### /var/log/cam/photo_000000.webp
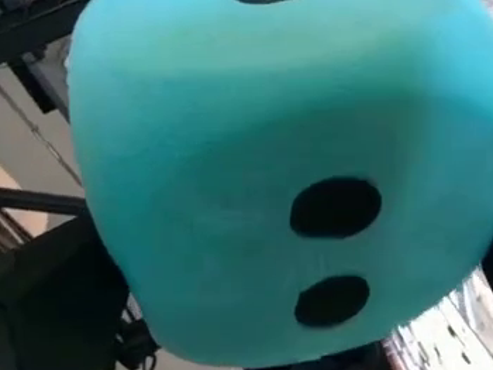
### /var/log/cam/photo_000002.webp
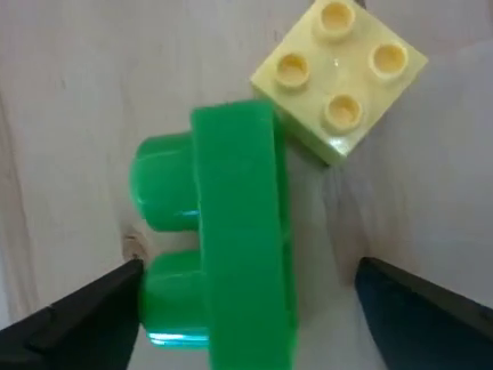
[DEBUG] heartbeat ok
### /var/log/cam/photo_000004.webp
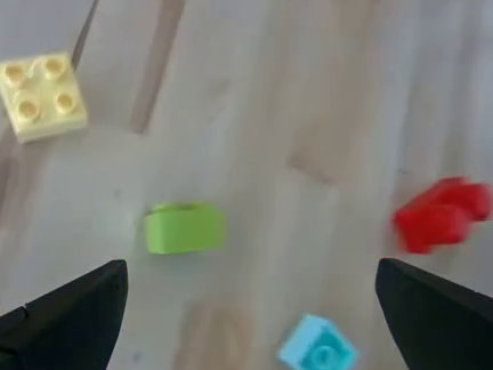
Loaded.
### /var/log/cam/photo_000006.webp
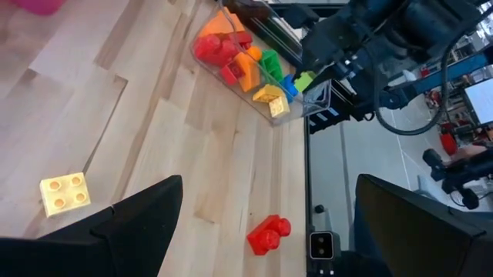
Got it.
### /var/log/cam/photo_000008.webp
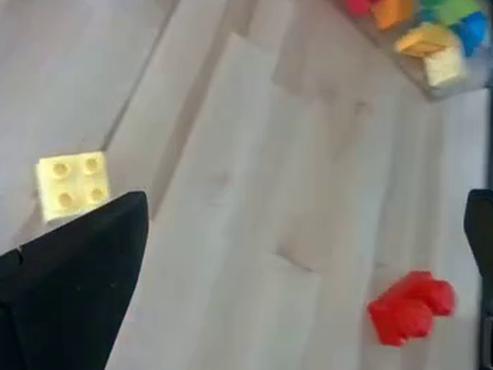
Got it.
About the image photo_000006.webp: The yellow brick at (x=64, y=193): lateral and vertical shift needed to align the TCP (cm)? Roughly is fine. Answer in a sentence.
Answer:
In the wrist camera view, aligning the jaws with the yellow brick at (x=64, y=193) takes a move of 18 centimetres to the left and 7 centimetres down.
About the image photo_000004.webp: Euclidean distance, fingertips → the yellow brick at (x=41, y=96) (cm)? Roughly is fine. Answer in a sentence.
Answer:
The yellow brick at (x=41, y=96) is located 12 centimetres from the end effector's fingertips.
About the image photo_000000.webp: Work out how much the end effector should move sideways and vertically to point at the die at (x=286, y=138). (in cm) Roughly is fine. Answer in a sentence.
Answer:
You point straight at the die at (x=286, y=138) after moving 1 centimetre to the left and 3 centimetres up.
